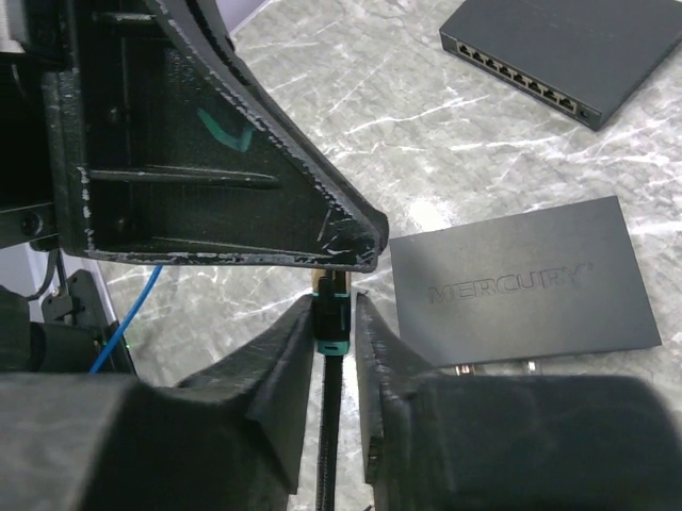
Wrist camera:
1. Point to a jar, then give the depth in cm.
I don't see a jar.
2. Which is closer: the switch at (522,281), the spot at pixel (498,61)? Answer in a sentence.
It looks like the switch at (522,281) is nearer.
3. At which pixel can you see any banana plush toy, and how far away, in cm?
I can't spot any banana plush toy.
